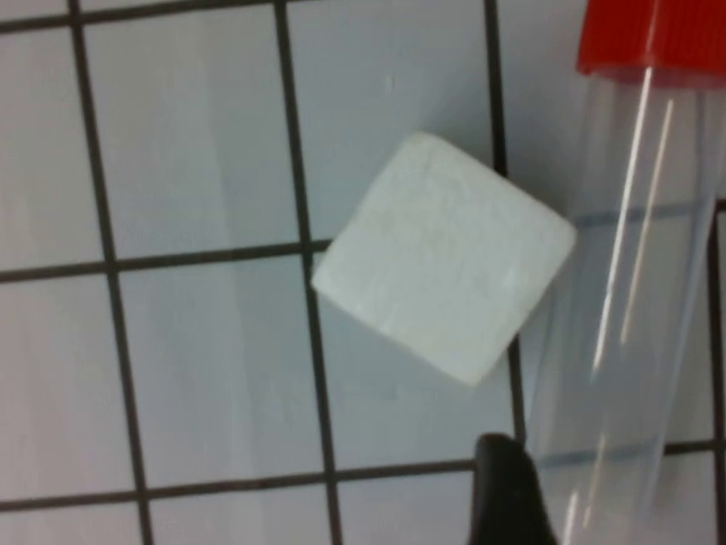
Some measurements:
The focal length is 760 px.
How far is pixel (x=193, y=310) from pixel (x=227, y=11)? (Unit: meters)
0.070 m
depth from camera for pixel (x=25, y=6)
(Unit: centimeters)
17.5 cm
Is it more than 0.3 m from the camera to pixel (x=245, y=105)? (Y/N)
N
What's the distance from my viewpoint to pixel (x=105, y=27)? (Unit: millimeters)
175 mm
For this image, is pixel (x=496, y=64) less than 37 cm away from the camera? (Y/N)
Y
